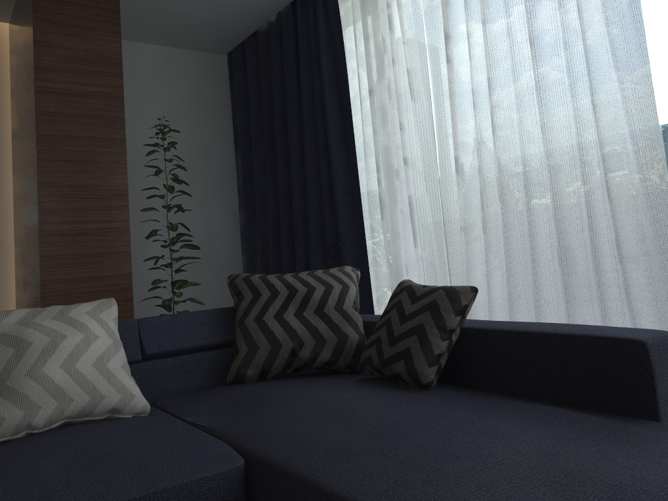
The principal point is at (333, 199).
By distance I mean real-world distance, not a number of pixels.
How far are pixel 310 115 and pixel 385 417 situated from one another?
8.42ft

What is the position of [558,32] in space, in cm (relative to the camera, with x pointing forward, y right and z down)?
(246, 96, -71)

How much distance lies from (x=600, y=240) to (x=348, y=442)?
4.58 feet

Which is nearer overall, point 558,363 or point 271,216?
point 558,363

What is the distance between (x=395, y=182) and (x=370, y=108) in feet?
1.66

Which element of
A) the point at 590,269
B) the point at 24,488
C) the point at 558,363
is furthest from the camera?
the point at 590,269

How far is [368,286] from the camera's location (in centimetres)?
339

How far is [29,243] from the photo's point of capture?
3194 mm

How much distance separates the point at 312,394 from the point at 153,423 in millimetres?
499

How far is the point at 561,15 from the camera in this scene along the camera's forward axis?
7.81ft

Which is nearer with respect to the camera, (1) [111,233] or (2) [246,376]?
(2) [246,376]

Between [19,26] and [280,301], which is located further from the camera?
[19,26]

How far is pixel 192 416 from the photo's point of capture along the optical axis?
1874 mm

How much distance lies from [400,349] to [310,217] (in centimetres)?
189

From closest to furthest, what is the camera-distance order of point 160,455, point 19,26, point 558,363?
point 160,455
point 558,363
point 19,26

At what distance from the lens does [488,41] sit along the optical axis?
2663 mm

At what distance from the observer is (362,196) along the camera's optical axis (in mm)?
3514

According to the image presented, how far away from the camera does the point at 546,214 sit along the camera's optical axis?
8.21 ft

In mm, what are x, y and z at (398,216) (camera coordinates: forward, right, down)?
(3283, 370, 102)

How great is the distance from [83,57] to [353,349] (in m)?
2.19

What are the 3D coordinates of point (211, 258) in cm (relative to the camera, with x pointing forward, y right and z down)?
(454, -97, 47)

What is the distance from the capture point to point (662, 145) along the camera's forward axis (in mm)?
2067

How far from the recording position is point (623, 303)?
7.29 feet
